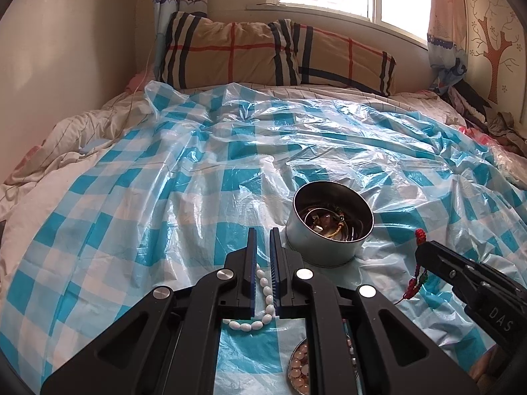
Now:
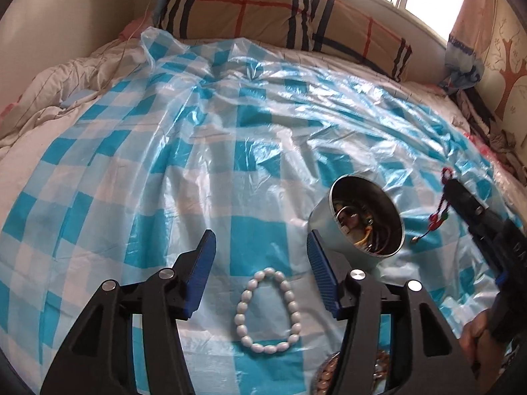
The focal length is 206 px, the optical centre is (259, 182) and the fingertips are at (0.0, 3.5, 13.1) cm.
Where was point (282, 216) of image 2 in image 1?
[260, 222]
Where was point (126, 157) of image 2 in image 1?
[139, 187]
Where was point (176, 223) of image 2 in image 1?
[176, 231]
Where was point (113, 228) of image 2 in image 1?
[128, 237]
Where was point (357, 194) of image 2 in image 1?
[329, 198]
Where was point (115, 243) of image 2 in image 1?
[128, 248]
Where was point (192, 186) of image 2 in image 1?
[189, 204]
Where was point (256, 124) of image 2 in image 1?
[244, 155]
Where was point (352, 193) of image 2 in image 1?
[323, 197]
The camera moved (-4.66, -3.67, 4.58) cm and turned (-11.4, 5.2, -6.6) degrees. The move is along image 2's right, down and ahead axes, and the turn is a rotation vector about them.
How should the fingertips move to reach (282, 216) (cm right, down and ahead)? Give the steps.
Match in image 1: (260, 222)
Lens distortion: small
With the camera's turn undone = (260, 222) rotated by (11.4, -5.2, 6.6) degrees = (239, 179)
Disparity in x = 239 - 282 = -43 px
Pixels from centre = 239 - 259 = -20 px
Depth = (focal length * move right - pixels from centre * move ahead) / disparity = (206 * (-4.66) - (-20) * 4.58) / (-43) = (-959.96 - (-91.6)) / (-43) = -868.36 / (-43) = 20.2 cm
Right of the camera = (x - centre x) * depth / focal length = (282 - 259) * 20.2 / 206 = 2.3 cm
Down from the camera = (y - centre y) * depth / focal length = (216 - 182) * 20.2 / 206 = 3.3 cm
From the fingertips = (right, down, depth) - fingertips = (2.3, 3.3, 20.2) - (0.0, 3.5, 13.1) = (2.3, -0.2, 7.1) cm
Between the fingers? no
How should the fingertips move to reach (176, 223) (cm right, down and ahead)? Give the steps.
Match in image 1: (176, 231)
Lens distortion: small
With the camera's turn undone = (176, 231) rotated by (11.4, -5.2, 6.6) degrees = (153, 179)
Disparity in y = 179 - 223 = -44 px
Pixels from centre = 179 - 182 = -3 px
Depth = (focal length * move down - pixels from centre * move ahead) / disparity = (206 * (-3.67) - (-3) * 4.58) / (-44) = (-756.02 - (-13.74)) / (-44) = -742.28 / (-44) = 16.9 cm
Right of the camera ≈ -7.4 cm
Down from the camera ≈ 3.7 cm
From the fingertips = (right, down, depth) - fingertips = (-7.4, 3.7, 16.9) - (0.0, 3.5, 13.1) = (-7.4, 0.2, 3.8) cm
Between the fingers? no
